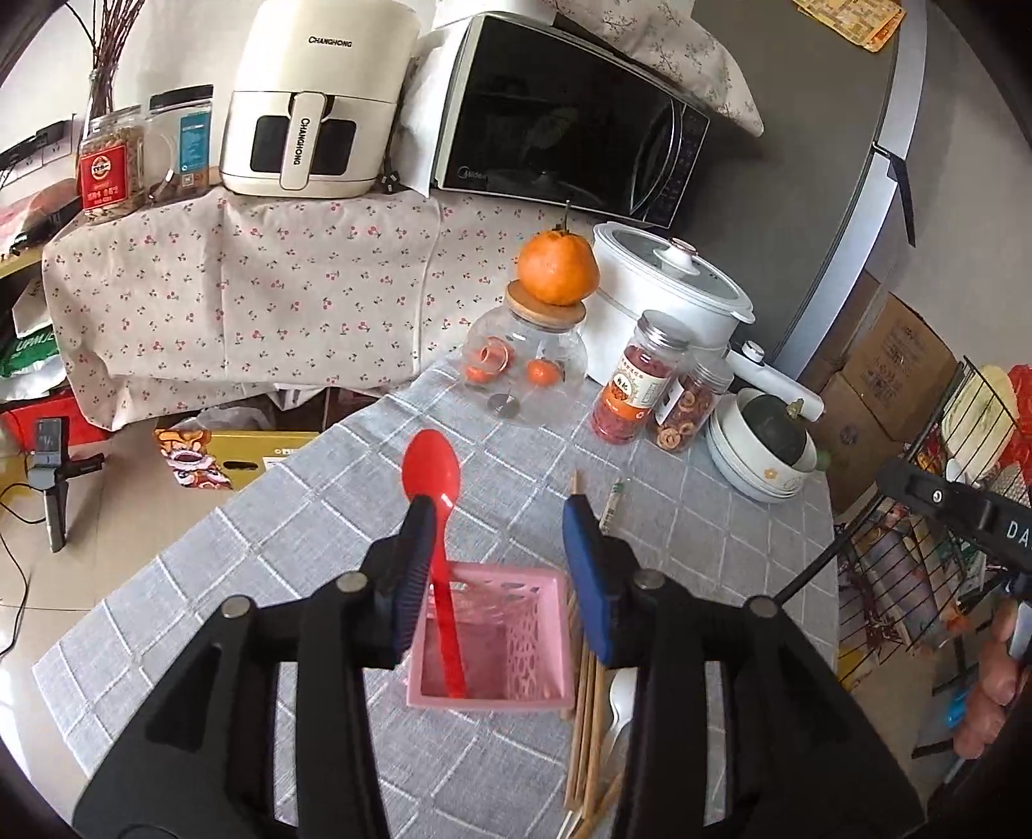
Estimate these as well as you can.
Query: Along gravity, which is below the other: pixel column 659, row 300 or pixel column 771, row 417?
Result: Pixel column 771, row 417
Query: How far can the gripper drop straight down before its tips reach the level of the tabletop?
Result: Roughly 17.2 cm
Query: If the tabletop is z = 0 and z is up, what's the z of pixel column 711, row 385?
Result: Roughly 10.1 cm
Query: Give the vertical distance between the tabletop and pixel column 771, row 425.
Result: Roughly 9.4 cm
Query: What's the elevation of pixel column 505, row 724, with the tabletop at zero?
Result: Roughly 0.0 cm
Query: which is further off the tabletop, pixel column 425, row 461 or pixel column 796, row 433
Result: Pixel column 425, row 461
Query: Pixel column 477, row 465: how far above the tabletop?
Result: Roughly 0.0 cm
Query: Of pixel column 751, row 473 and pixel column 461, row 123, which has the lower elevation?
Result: Pixel column 751, row 473
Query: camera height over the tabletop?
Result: Roughly 28.2 cm
